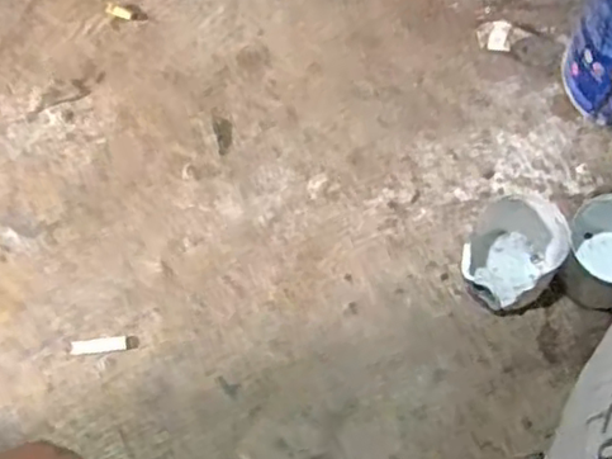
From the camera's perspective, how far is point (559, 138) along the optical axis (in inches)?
23.93

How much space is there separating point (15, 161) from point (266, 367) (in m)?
0.249

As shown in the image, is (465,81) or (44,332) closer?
(44,332)

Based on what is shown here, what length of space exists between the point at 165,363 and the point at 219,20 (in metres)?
0.289

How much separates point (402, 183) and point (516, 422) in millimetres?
195

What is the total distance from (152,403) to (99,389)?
3.8 cm

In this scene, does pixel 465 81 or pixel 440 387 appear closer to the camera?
pixel 440 387

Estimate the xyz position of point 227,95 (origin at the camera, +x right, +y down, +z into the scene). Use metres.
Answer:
(-0.061, -0.102, 0.627)

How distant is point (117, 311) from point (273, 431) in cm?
14.0

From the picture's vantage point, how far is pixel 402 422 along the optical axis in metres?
0.510

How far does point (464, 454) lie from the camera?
0.501m

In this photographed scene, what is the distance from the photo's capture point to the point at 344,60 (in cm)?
64.2

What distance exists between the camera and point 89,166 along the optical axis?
1.957 feet

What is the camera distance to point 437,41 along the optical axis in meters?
0.649

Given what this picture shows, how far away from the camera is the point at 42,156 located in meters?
0.603

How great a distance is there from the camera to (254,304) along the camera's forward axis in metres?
0.546

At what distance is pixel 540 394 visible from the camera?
1.698 ft

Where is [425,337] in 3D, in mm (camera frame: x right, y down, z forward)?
(84, 76, 537)

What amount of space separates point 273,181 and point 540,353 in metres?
0.230

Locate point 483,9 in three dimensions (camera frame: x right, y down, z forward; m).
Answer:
(0.145, -0.177, 0.654)
